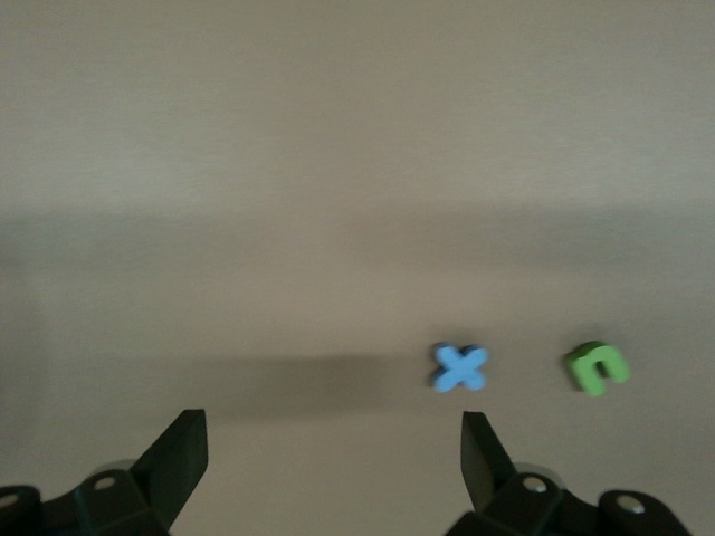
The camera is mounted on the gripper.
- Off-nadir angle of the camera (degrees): 9
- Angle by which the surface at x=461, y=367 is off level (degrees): 3
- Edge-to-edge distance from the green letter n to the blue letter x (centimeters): 4
